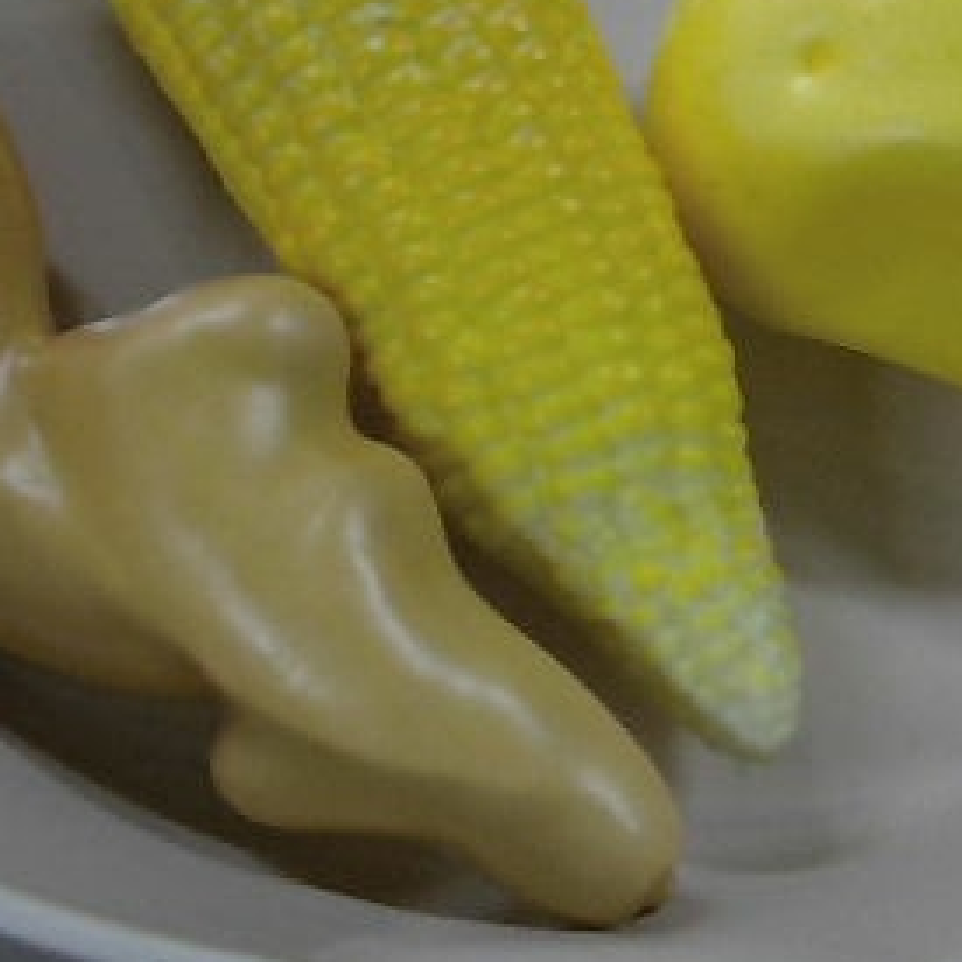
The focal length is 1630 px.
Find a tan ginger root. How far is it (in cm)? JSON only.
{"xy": [145, 501], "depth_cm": 15.9}
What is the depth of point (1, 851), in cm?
14.3
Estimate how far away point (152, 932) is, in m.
0.134
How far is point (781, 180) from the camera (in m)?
0.172
